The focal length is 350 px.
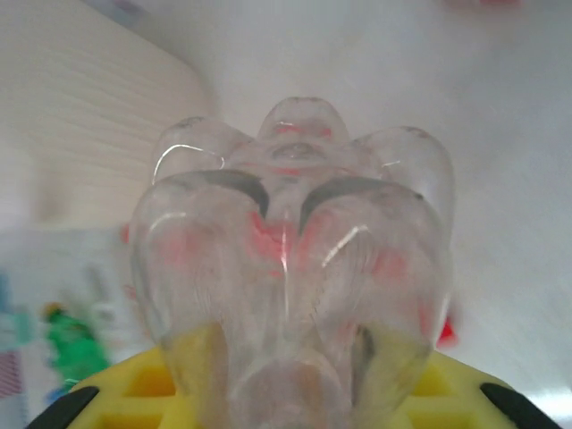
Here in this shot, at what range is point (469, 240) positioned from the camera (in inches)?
10.91

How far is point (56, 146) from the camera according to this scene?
28.9 centimetres

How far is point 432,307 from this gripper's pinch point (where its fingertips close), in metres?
0.23

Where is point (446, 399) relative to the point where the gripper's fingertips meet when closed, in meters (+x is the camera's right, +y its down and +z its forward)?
(0.026, -0.004, -0.035)

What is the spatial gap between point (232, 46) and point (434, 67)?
0.23 meters

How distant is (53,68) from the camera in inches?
11.31

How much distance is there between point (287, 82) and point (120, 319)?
34.0cm

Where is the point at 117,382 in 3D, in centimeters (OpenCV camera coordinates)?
(-3.0, 3.1, 6.4)

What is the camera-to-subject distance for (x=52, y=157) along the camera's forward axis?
0.946ft

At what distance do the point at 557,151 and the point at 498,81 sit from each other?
0.222ft

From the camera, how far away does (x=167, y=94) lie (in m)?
0.40

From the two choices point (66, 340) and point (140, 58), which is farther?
point (66, 340)

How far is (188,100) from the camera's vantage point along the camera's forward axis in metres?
0.43

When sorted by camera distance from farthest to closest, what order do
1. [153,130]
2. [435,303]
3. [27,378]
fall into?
[27,378] > [153,130] > [435,303]

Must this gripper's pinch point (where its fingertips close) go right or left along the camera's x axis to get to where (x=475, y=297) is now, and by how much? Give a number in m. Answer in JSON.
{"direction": "right", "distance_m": 0.151}

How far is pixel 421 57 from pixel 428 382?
0.991ft

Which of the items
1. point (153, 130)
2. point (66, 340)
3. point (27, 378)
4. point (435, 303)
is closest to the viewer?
point (435, 303)

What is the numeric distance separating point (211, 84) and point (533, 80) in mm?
328

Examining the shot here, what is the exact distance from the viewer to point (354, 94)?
13.02 inches

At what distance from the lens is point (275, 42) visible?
37.9cm

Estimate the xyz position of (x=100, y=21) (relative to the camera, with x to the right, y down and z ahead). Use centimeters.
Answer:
(-18.6, -19.9, 35.7)

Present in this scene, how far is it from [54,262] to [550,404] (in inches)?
28.03

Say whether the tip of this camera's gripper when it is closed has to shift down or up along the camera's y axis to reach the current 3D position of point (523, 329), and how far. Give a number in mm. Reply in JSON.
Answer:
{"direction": "down", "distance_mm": 49}

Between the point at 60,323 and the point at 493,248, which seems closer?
the point at 493,248

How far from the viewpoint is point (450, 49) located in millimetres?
287

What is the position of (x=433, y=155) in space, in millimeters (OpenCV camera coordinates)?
(126, -50, 292)

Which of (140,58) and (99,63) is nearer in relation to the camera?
(99,63)
